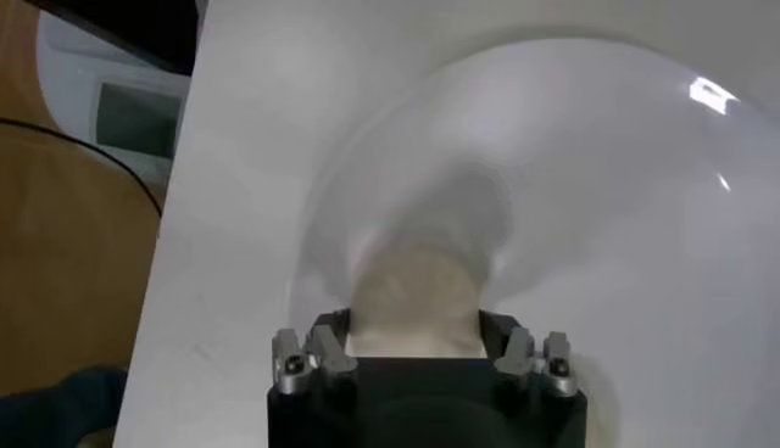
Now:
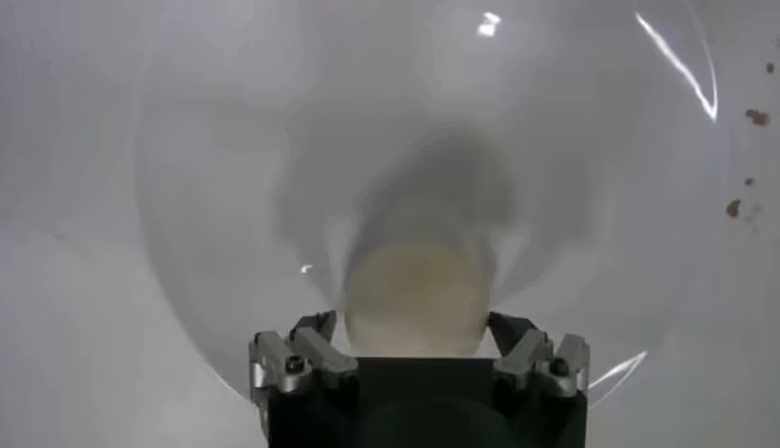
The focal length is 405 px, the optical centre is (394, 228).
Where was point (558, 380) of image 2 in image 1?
on the gripper
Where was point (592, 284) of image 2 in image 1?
[718, 430]
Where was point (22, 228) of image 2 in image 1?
[174, 349]
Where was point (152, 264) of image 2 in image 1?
hidden
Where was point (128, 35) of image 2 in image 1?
[281, 184]
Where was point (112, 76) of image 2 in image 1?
[264, 218]
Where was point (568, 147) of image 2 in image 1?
[684, 291]
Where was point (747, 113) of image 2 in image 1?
out of view
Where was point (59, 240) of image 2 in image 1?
[203, 362]
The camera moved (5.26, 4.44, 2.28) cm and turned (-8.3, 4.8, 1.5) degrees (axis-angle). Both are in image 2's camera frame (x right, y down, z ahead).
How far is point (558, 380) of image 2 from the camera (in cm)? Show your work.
Match in image 1: it moves with the camera, so can't triangulate
Depth ≈ 14.6 cm
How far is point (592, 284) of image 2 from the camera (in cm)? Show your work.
Match in image 1: (718, 430)
Lens distortion: small
With the camera's turn undone = (718, 430) rotated by (8.3, -4.8, -1.5) degrees = (654, 345)
Shift in x = 654 - 592 = 62 px
Pixels from centre = 654 - 394 = 260 px
Depth = (focal length * move right - pixels from centre * move ahead) / shift = (405 * 5.26 - 260 * 2.28) / 62 = (2130.3 - 592.8) / 62 = 1537.5 / 62 = 24.8 cm
